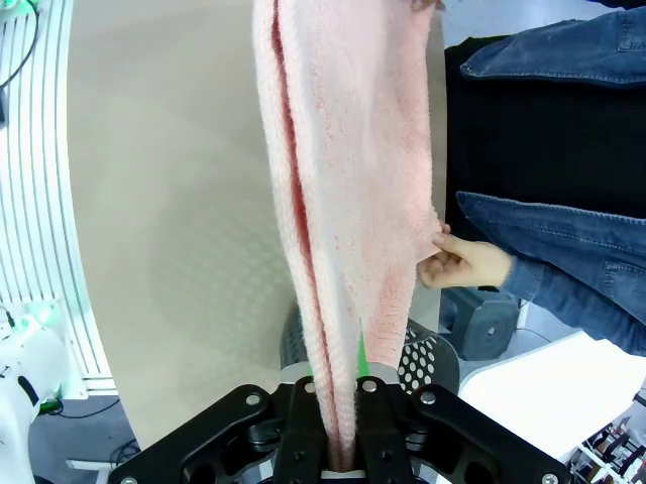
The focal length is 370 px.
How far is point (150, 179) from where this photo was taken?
0.473 metres

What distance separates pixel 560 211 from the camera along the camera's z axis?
36.2 centimetres

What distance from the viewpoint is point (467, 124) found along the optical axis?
51.0cm

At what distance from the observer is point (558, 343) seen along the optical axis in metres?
0.809

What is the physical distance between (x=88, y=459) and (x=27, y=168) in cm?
184.4

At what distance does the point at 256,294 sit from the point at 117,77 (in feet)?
1.291

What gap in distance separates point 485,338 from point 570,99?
4.027 ft

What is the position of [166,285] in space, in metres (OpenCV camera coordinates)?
(-0.240, 0.056, 0.515)

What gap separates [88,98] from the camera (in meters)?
0.416

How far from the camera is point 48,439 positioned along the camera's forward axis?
1423mm

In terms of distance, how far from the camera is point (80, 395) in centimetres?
63.7

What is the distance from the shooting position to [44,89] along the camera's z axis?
495 mm

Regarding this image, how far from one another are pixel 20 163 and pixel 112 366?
431 mm

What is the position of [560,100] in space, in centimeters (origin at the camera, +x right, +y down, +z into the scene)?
(27.2, -17.1, 33.3)

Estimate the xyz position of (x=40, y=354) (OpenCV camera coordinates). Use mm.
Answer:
(-545, 203, 528)

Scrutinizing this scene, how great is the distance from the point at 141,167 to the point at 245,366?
35.7 cm

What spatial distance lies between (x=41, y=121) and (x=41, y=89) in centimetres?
6.5

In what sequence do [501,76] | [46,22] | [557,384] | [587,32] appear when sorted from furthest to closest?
[557,384] > [46,22] > [501,76] > [587,32]

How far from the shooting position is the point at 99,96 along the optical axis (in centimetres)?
42.1

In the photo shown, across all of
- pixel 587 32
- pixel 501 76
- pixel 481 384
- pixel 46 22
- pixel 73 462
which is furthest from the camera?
pixel 73 462

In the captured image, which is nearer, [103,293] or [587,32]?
[587,32]

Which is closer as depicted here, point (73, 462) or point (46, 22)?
point (46, 22)

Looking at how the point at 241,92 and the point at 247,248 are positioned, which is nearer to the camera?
the point at 241,92
